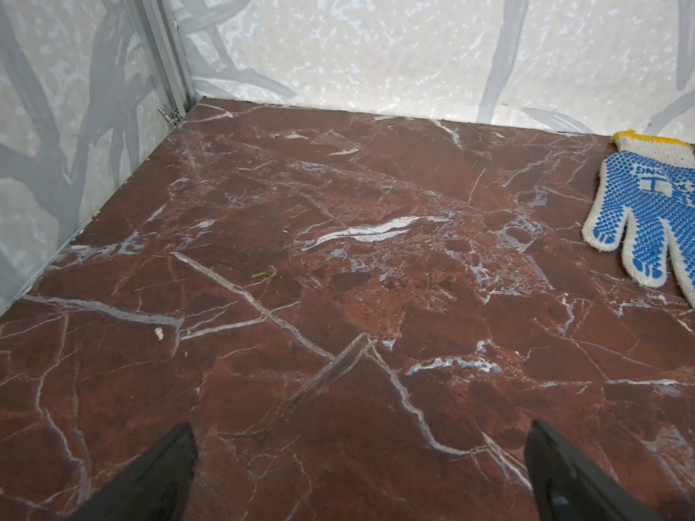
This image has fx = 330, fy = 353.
Depth of pixel x=341, y=472 from the viewer? In centimeters, please. Reply in plain English.
=> 16.1 cm from the camera.
What is the Euclidean distance between pixel x=54, y=206 and pixel x=16, y=161? In centimeters, please. Reply in plain English.
=> Just about 4.4 cm.
Calculate the distance from pixel x=677, y=96 to pixel x=341, y=472. In centimeters, please. Reply in plain English.
=> Looks like 51.7 cm.
Pixel x=677, y=96 vs pixel x=54, y=206: is the first one farther from the camera? Write 1 for yes and 0 for no.
=> 1
Please compare pixel x=681, y=357 and pixel x=582, y=493 and say which is nearer to the camera. Reply in plain English.
=> Going with pixel x=582, y=493.
